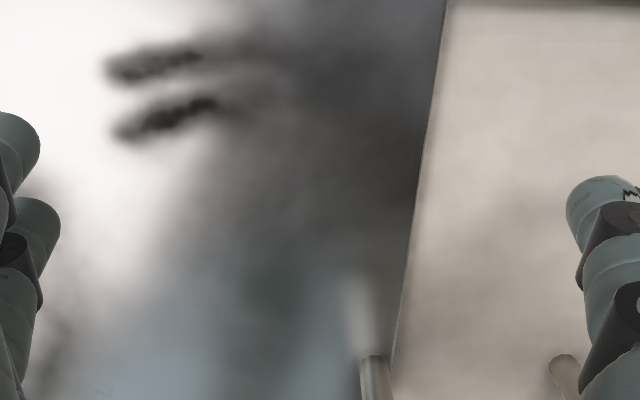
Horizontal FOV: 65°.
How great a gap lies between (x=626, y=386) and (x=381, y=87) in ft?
0.35

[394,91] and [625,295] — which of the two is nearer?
[625,295]

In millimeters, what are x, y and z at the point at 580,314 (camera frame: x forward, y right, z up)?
(197, 103, -45)

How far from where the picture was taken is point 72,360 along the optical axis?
0.20 meters

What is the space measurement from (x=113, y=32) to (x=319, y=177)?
0.08 metres

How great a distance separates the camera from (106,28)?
14.5cm

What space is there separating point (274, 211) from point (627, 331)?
0.377 feet

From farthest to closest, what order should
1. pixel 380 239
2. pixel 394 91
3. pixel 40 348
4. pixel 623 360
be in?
1. pixel 40 348
2. pixel 380 239
3. pixel 394 91
4. pixel 623 360

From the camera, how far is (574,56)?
0.502ft

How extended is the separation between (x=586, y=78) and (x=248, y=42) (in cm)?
10.5

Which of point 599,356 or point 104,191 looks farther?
point 104,191

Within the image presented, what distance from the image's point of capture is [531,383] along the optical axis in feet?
0.70

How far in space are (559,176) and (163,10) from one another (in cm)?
13.8

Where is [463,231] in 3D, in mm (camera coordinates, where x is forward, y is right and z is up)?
(181, 52, -11)

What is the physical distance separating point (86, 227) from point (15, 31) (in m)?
0.07

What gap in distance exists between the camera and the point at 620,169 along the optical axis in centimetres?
17.0

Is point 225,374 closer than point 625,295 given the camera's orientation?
No

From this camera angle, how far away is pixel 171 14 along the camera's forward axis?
143 mm

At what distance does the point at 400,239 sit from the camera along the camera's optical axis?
0.18m

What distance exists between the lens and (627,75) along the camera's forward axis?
156 mm

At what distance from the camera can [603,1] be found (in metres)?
0.15

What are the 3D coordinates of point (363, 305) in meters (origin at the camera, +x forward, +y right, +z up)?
(0.189, 0.017, -0.040)

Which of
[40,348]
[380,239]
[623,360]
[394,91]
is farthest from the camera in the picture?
[40,348]
